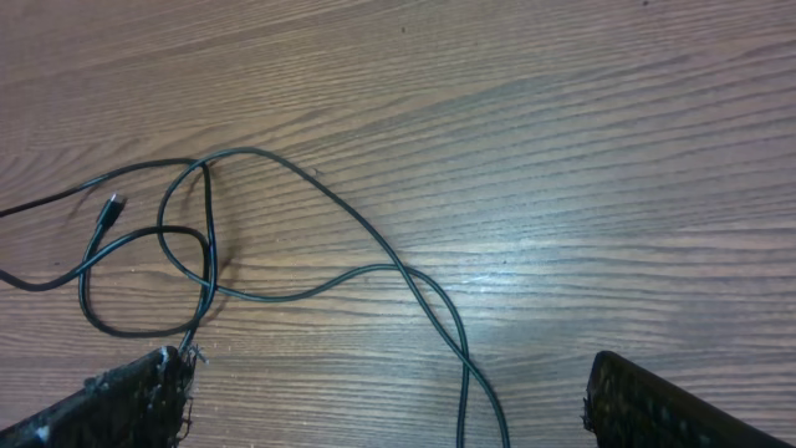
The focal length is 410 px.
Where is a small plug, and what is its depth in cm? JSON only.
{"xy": [115, 205], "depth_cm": 35.5}
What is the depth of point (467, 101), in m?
0.302
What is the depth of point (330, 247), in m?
0.301
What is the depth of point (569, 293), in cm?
25.5
